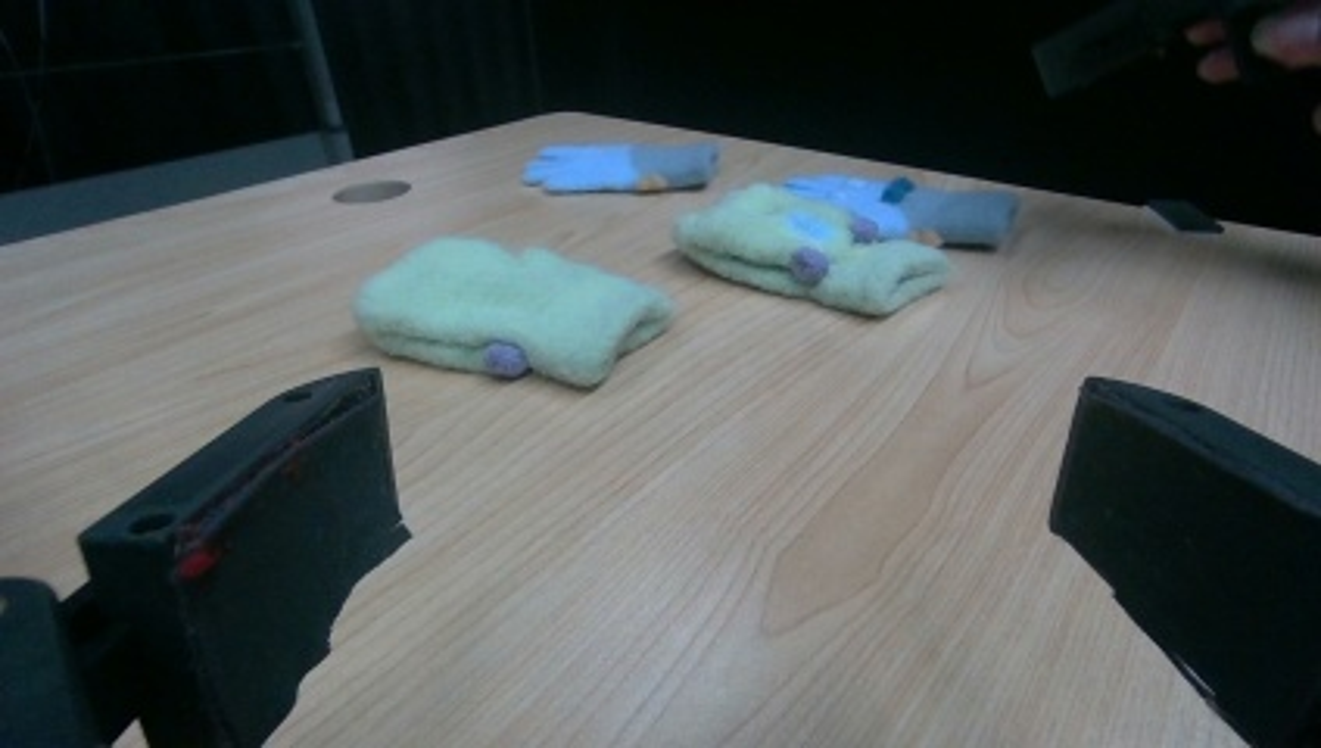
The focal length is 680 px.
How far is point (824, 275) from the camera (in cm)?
28.5
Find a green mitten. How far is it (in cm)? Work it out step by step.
Position in the image: (475, 306)
Edge pixels: (361, 287), (660, 335)
Span in the image = √((660 − 361)² + (335 − 287)²) = 303 px
Real span ≈ 11.7 cm
Distance = focal length × real span ÷ span in the image = 680 × 11.7 ÷ 303 = 26.3 cm
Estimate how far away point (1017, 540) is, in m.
0.17
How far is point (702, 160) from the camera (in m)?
0.42
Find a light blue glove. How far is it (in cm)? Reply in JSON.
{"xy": [609, 166], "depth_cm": 44.4}
